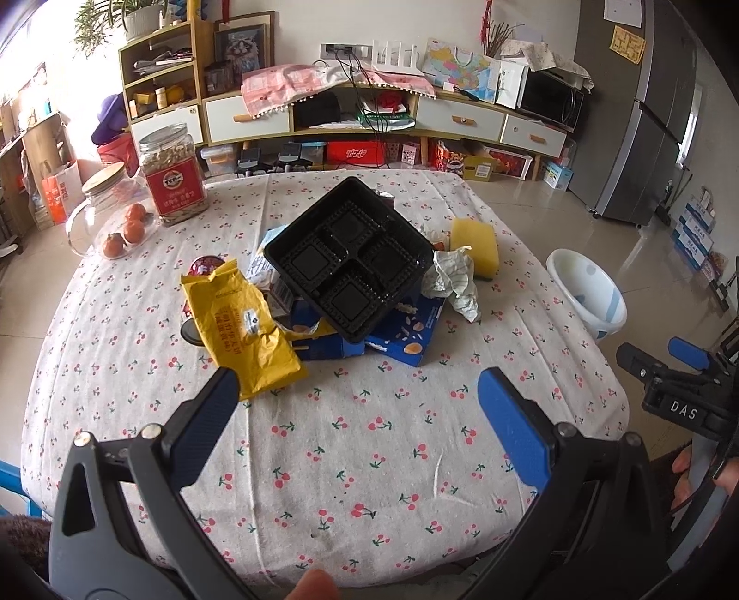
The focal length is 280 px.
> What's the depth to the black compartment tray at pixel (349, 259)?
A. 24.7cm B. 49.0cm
A.
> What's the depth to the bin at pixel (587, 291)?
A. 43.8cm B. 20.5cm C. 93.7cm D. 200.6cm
A.
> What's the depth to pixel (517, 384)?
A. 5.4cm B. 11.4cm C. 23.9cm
C.
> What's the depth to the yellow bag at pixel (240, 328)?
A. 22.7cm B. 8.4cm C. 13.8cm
A.
